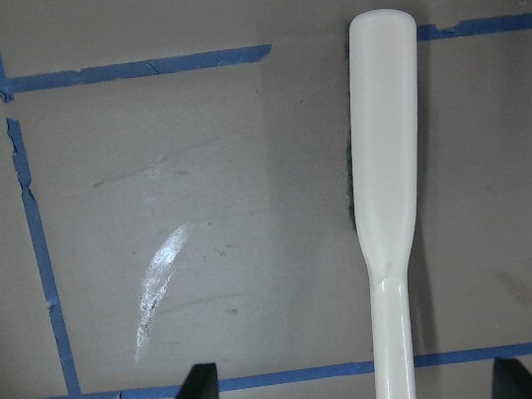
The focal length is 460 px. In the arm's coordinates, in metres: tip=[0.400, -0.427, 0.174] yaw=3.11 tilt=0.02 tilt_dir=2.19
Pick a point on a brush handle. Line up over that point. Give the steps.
Brush handle: pixel (382, 36)
Spot straight below the gripper: (332, 255)
Error right in the image ≈ 0.029 m
Error up in the image ≈ 0.140 m
Image right, in the arm's axes = (cos(yaw), sin(yaw)) = (cos(3.11), sin(3.11)) = (-1.000, 0.032)
Image up, in the arm's axes = (-sin(yaw), cos(yaw)) = (-0.032, -1.000)
Move = error right × image right + error up × image up = 0.029 × (-1.000, 0.032) + 0.140 × (-0.032, -1.000) = (-0.033, -0.139) m
Goal = tip + move = (0.400, -0.427) + (-0.033, -0.139) = (0.367, -0.566) m
Distance to move = √((-0.033)² + (-0.139)²) = 0.143 m
Lined up before moving (within 0.02 m)? 0.143 ≥ 0.02, so no
